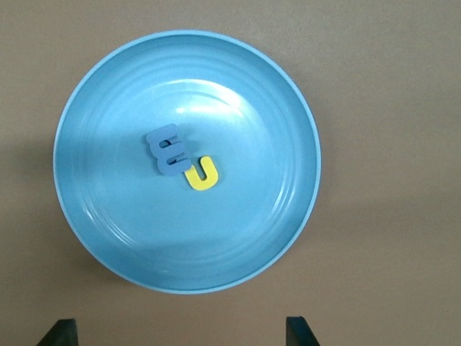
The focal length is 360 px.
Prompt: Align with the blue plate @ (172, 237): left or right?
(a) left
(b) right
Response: a

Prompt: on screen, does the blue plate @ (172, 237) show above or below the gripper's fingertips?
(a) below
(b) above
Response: b

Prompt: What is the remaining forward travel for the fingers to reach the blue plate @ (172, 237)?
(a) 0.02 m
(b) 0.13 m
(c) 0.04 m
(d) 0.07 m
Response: b

